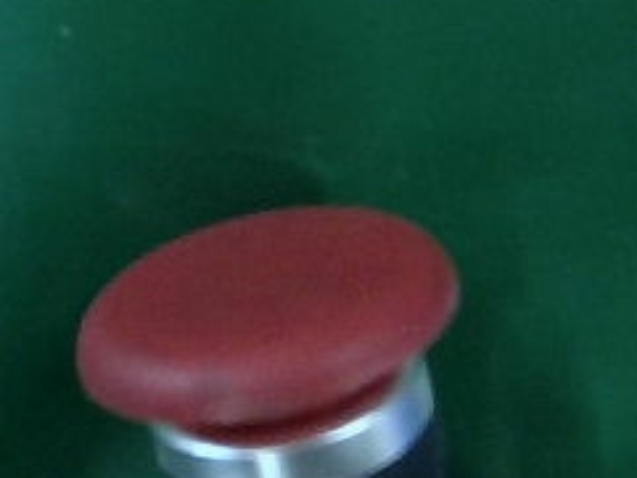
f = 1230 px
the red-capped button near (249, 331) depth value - 12 centimeters
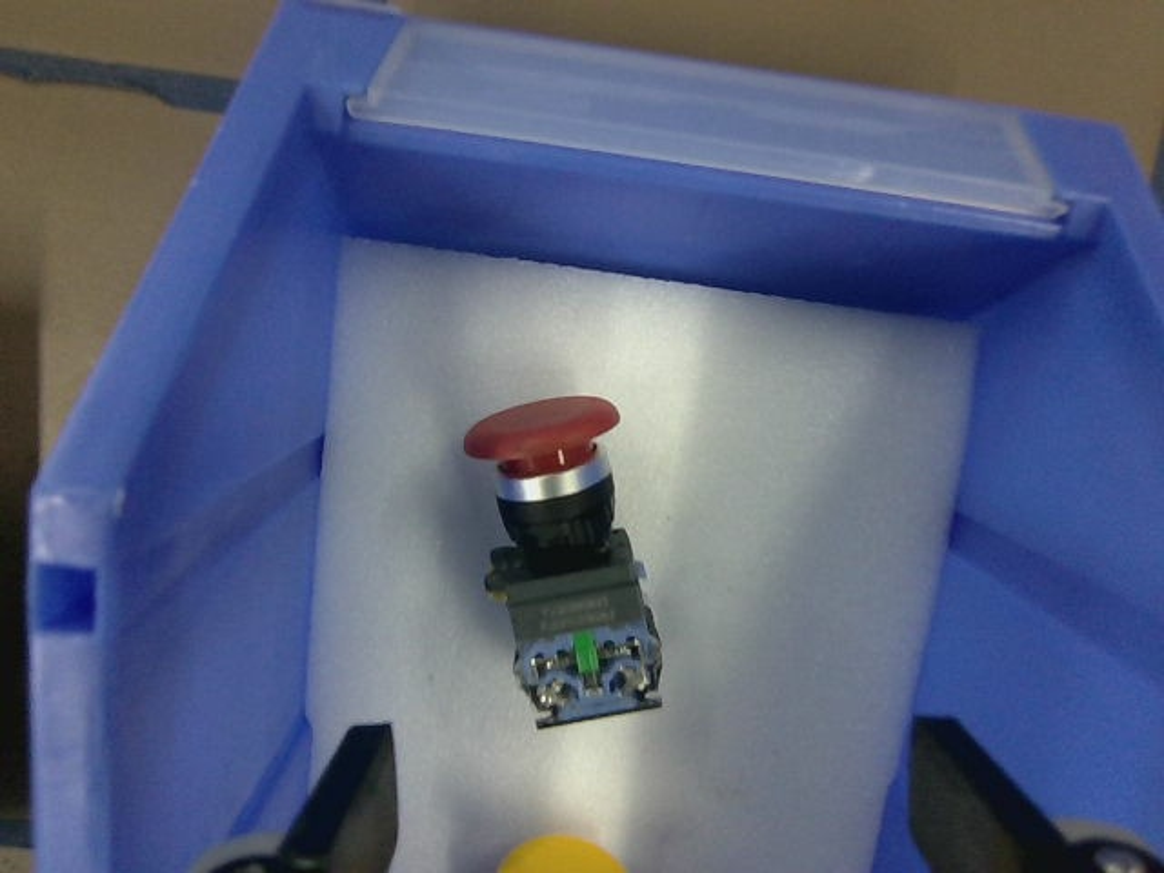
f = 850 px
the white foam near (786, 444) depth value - 23 centimeters
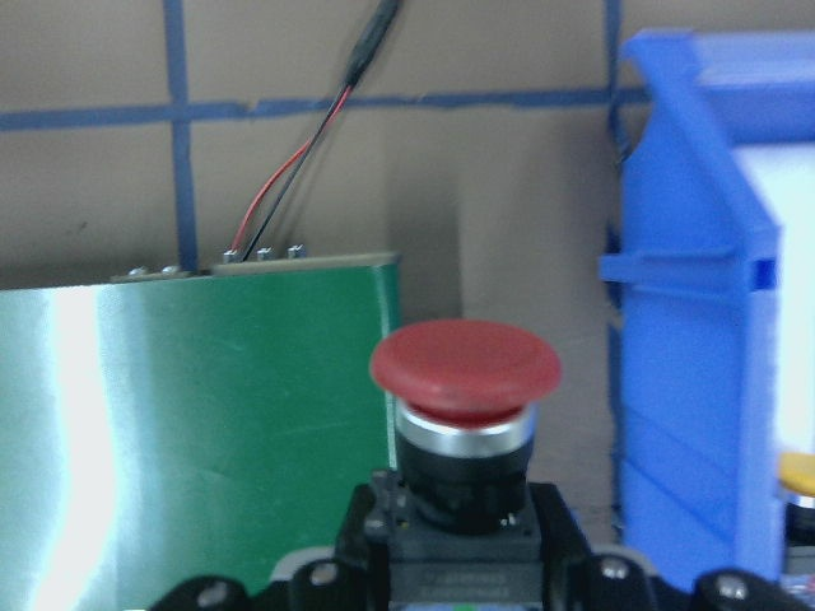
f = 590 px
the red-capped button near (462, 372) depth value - 13 centimeters
